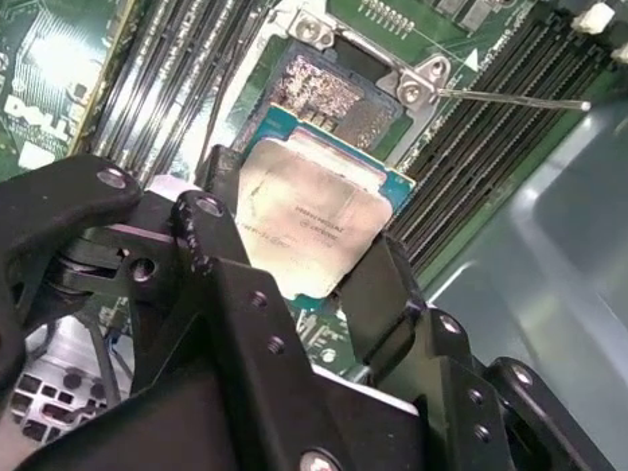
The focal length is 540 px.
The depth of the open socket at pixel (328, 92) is 20.8 cm.
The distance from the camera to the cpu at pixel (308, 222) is 15.0 cm.
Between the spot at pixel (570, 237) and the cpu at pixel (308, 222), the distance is 11.0 cm.
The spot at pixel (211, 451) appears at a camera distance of 6.7 cm.
